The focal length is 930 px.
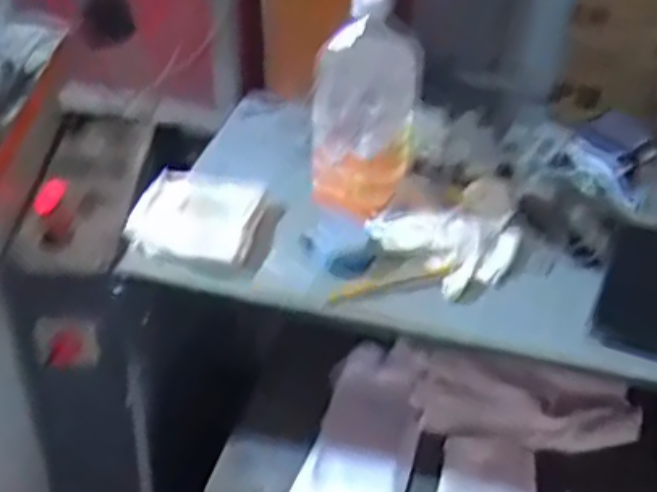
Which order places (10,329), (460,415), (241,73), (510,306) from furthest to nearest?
1. (241,73)
2. (10,329)
3. (460,415)
4. (510,306)

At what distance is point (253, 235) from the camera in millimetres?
936

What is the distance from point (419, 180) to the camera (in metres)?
1.000

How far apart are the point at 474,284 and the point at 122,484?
2.440ft

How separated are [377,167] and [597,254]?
0.233m

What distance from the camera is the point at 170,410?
100.0cm

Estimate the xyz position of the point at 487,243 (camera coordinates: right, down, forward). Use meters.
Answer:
(0.160, -0.002, 0.928)

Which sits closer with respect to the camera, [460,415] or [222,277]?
[222,277]

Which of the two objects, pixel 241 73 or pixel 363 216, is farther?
pixel 241 73

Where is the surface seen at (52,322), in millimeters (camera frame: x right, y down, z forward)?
(-347, 97, 1171)

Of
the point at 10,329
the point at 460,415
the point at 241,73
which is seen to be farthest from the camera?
the point at 241,73

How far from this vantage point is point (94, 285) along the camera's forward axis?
1.106 metres

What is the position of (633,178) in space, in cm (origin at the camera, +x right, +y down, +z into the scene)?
(34.1, -7.5, 102.8)

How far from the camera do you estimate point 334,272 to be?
894mm

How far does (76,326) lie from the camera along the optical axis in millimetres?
1173

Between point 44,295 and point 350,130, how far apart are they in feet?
1.491

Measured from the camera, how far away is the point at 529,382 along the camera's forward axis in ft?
3.284

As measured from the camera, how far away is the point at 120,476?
4.479ft

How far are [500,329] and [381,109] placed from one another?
0.249 m

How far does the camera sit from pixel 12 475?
4.396 feet

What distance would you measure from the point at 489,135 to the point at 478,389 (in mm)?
301

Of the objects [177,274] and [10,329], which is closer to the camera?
[177,274]

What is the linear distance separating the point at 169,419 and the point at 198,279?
0.594 feet
